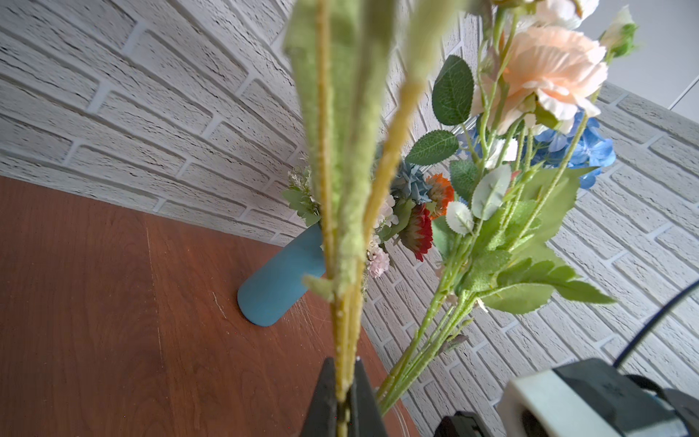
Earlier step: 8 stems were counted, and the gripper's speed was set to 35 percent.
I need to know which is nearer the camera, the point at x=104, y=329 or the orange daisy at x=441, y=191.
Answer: The point at x=104, y=329 is in front.
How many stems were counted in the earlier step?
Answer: In the earlier step, 8 stems were counted.
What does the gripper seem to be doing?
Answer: It seems to be arranging artificial flowers, holding some by their stems.
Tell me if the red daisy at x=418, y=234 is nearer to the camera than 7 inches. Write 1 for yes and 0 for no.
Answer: 0
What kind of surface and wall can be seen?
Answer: There is a reddish-brown wooden surface in front of a white brick-patterned wall.
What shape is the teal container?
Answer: Roughly a cylinder
